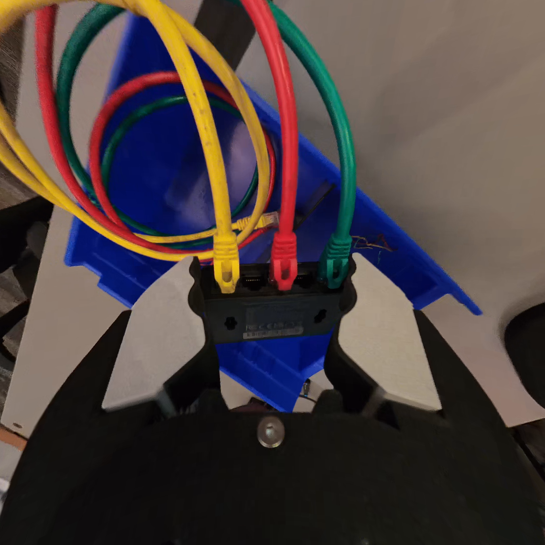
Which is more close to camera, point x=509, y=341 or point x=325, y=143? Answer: point x=325, y=143
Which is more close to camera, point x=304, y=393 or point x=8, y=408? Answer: point x=304, y=393
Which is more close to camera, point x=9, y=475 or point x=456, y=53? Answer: point x=456, y=53
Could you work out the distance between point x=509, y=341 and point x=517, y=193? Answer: 17.2cm
